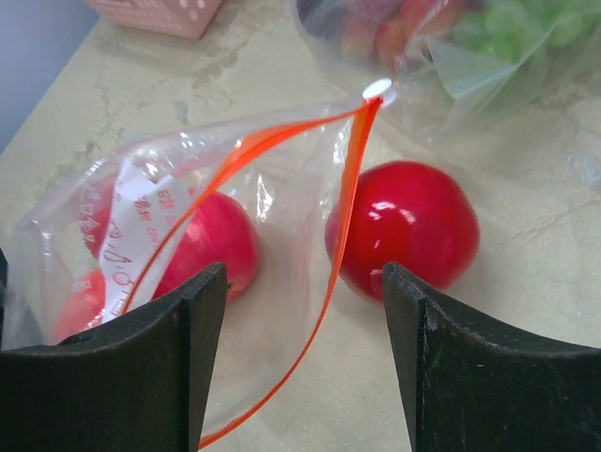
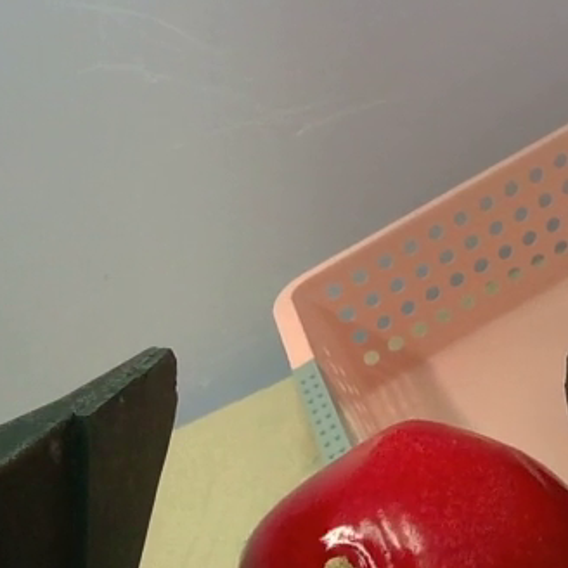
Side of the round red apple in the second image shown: right.
